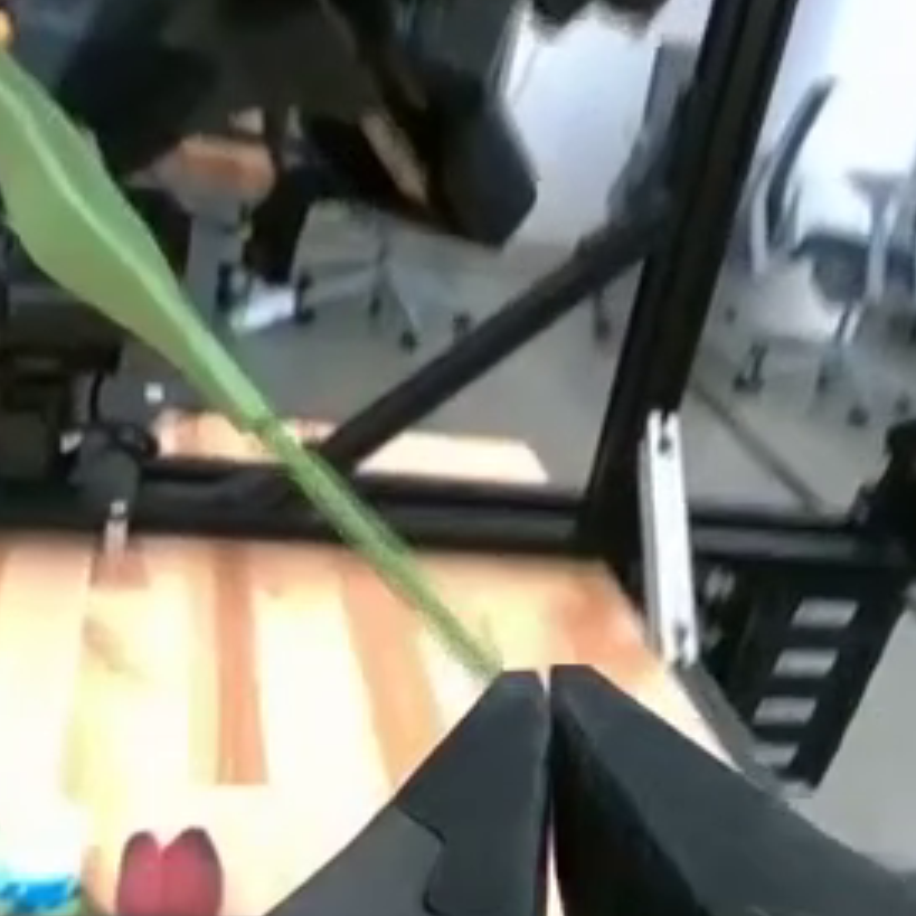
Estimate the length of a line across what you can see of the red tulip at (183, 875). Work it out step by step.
Physical span ≈ 3.4 cm
Edge pixels: (119, 875), (219, 875)
Apparent span = 219 - 119 = 100 px
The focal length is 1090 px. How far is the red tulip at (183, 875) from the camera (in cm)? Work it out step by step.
Depth = focal length · physical span / apparent span = 1090 · 3.4 / 100 = 37.1 cm
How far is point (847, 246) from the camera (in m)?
3.828
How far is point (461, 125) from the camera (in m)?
0.254
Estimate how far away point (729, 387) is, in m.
3.816
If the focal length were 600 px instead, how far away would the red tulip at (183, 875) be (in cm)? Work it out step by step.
Depth = focal length · physical span / apparent span = 600 · 3.4 / 100 = 20.4 cm
